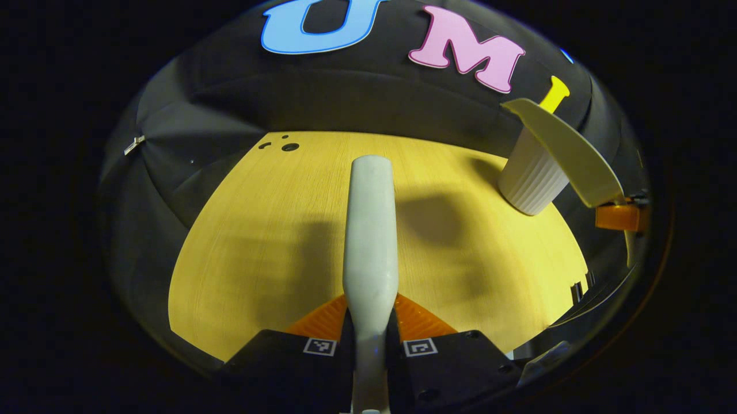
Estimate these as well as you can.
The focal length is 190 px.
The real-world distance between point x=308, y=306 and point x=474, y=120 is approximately 29.0 in.
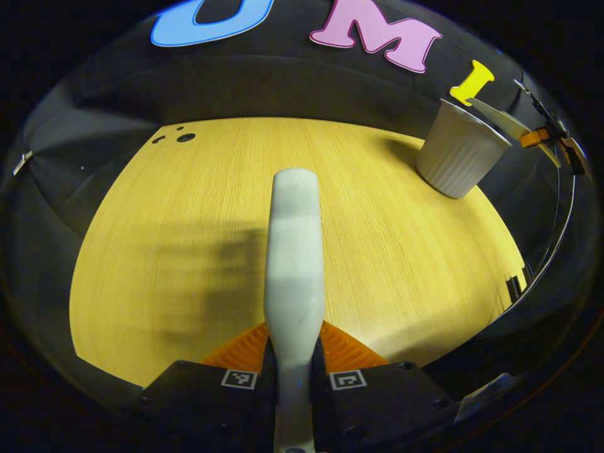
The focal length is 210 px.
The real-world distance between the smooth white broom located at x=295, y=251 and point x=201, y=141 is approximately 19.2 in.
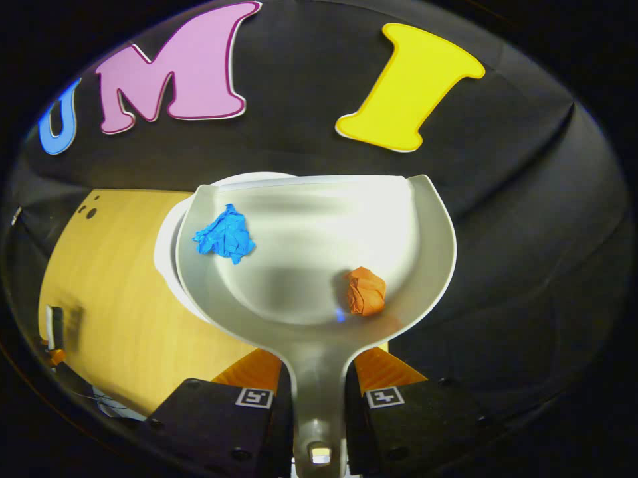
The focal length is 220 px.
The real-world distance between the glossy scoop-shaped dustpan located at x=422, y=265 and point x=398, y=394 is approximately 4.4 in.
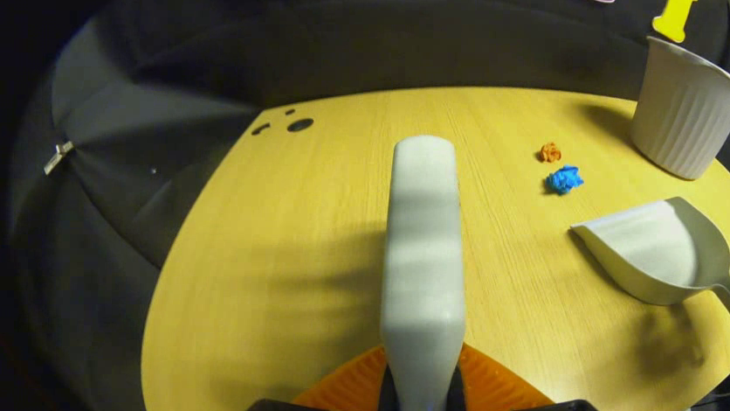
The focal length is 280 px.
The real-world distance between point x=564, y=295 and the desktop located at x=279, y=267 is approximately 11.8 in.
